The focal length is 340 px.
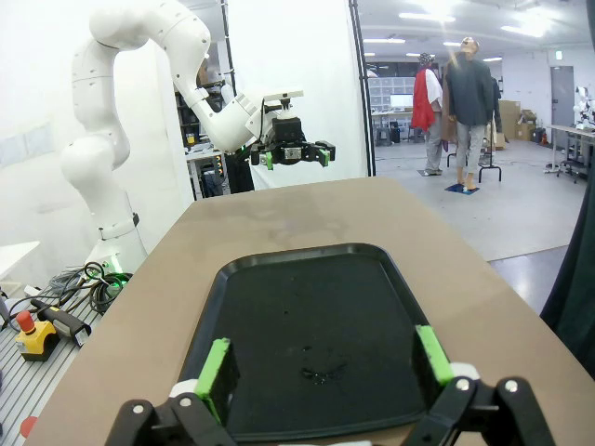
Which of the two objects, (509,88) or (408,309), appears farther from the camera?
(509,88)

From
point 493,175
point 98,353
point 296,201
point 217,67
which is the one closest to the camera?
point 98,353

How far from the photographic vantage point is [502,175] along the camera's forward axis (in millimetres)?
4025

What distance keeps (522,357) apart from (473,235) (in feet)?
8.314

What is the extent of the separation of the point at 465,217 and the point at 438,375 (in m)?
3.143

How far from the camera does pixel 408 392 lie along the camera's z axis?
27.0 centimetres

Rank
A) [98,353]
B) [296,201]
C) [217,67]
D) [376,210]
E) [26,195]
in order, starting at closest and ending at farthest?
[98,353], [376,210], [296,201], [26,195], [217,67]

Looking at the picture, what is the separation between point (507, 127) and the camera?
6.186 meters

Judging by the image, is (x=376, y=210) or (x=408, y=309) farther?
(x=376, y=210)

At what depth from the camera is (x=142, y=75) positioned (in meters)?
1.492

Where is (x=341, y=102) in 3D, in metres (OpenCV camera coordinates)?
(0.316, -0.942, 2.240)

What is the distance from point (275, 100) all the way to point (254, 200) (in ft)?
1.056

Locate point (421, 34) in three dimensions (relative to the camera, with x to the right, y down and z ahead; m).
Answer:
(2.424, -3.894, 5.348)

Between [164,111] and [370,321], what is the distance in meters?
1.623

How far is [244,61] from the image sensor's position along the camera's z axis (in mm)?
2051

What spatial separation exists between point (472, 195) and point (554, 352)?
3609 millimetres

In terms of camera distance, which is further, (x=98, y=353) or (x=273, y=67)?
(x=273, y=67)

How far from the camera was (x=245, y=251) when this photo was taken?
1.940 ft

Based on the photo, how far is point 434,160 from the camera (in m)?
4.157

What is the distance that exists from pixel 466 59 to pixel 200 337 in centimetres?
365.4

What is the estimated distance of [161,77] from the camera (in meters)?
1.519

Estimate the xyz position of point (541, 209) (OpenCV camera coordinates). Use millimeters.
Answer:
(2572, -255, 2823)

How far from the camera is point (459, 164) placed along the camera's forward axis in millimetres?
3637
